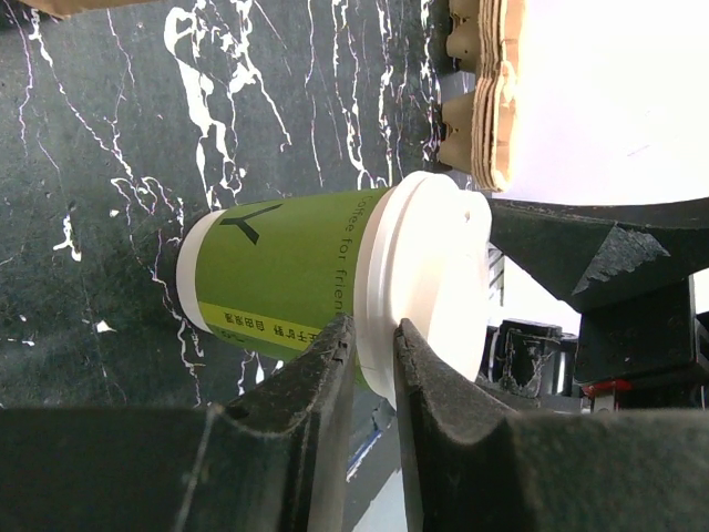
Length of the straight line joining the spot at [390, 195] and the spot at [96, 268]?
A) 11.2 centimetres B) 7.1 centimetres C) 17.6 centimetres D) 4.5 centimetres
A) 11.2 centimetres
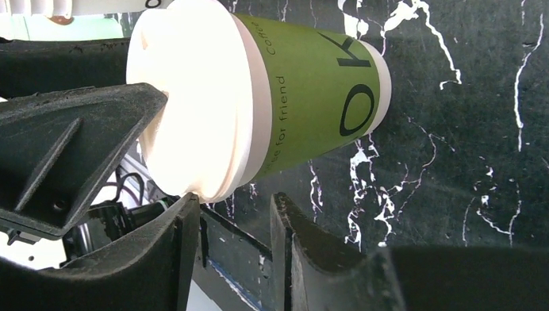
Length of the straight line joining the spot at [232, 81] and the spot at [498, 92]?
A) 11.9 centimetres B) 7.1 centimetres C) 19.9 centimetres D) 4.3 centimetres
A) 11.9 centimetres
